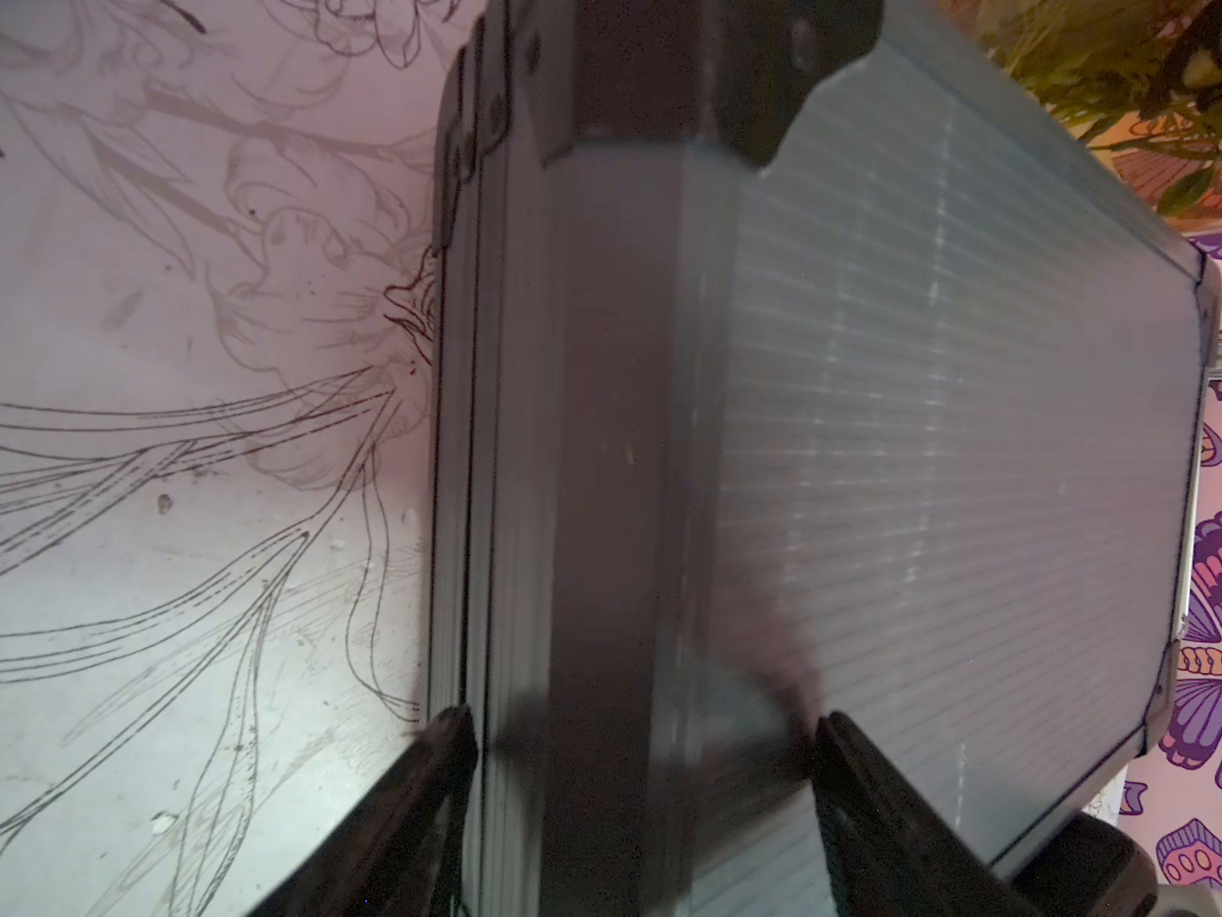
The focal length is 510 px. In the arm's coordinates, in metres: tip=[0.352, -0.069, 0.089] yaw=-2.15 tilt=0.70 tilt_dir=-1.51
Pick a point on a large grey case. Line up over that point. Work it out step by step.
Large grey case: at (829, 335)
Going straight down, the gripper lands at: (645, 739)
Error right in the picture ≈ 0.019 m
Error up in the picture ≈ 0.068 m
Picture right, in the arm's axes = (cos(yaw), sin(yaw)) = (cos(-2.15), sin(-2.15)) = (-0.547, -0.837)
Picture up, in the arm's axes = (-sin(yaw), cos(yaw)) = (0.837, -0.547)
Move = error right × picture right + error up × picture up = 0.019 × (-0.547, -0.837) + 0.068 × (0.837, -0.547) = (0.047, -0.053) m
Goal = tip + move = (0.352, -0.069) + (0.047, -0.053) = (0.399, -0.122) m
Length of the move = √(0.047² + (-0.053)²) = 0.071 m
Lined up before the move (within 0.02 m)? 0.071 ≥ 0.02, so no
